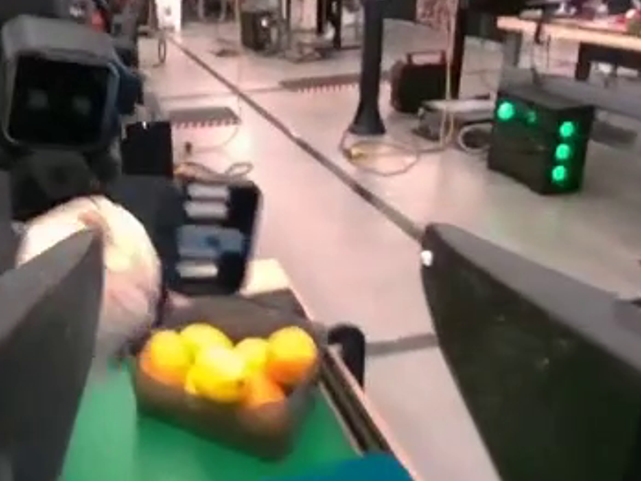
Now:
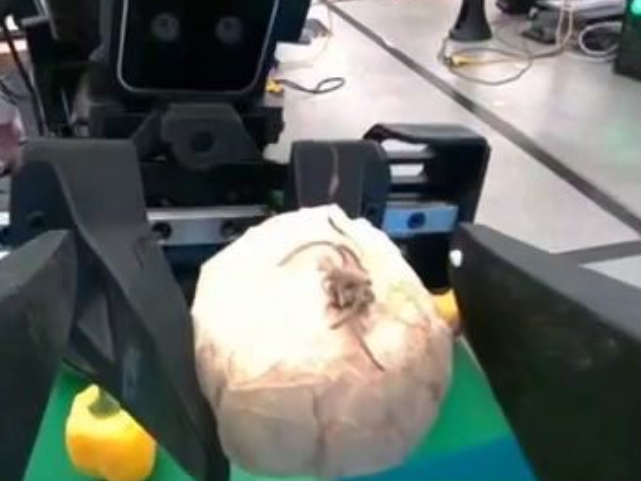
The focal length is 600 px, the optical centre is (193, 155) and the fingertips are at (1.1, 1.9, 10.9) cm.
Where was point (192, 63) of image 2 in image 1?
[55, 125]
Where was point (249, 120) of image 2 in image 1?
[95, 166]
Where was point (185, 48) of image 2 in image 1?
[51, 115]
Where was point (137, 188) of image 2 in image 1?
[6, 200]
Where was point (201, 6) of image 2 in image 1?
[62, 87]
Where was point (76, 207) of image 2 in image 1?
out of view
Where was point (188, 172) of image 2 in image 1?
[50, 199]
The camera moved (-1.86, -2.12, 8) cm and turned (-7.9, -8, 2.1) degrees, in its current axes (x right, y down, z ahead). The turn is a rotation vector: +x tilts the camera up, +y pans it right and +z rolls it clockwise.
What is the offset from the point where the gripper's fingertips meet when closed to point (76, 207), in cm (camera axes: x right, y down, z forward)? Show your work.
In image 1: out of view, so can't triangulate
Estimated depth ≈ 13.9 cm
Right of the camera = (x - centre x) × depth / focal length = (76 - 193) × 13.9 / 600 = -2.7 cm
Down from the camera = (y - centre y) × depth / focal length = (207 - 155) × 13.9 / 600 = 1.2 cm
From the fingertips = (right, down, depth) - fingertips = (-2.7, 1.2, 13.9) - (1.1, 1.9, 10.9) = (-3.8, -0.7, 3.0) cm
Between the fingers? no
